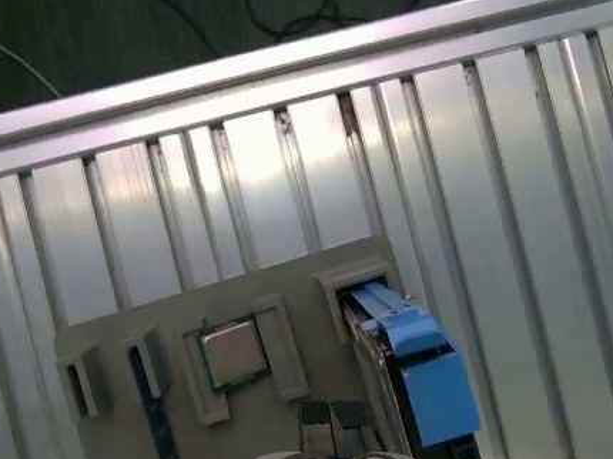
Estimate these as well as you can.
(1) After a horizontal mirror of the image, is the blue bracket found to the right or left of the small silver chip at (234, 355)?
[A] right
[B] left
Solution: B
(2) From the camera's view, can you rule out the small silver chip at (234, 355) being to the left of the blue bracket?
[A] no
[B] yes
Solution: A
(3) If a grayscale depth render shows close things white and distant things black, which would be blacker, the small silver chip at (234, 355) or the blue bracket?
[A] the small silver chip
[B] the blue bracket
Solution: A
